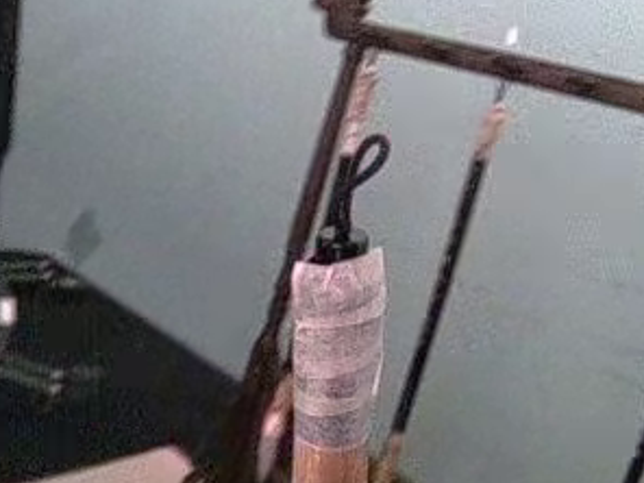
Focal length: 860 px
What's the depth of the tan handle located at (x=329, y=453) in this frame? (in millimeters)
Approx. 132 millimeters.

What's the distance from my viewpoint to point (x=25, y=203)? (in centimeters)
Approx. 109.1 centimeters.

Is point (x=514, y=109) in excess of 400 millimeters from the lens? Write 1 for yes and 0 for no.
1

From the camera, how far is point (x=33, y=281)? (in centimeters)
Approx. 56.1 centimeters.

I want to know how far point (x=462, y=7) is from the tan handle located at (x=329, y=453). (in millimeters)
Approx. 570 millimeters.

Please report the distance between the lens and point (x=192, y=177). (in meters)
Approx. 0.865 meters.

